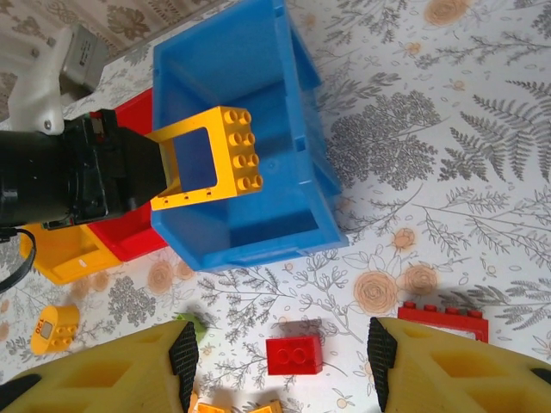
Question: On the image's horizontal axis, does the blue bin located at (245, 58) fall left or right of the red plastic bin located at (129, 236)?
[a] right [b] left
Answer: a

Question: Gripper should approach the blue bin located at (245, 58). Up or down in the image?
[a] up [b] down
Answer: a

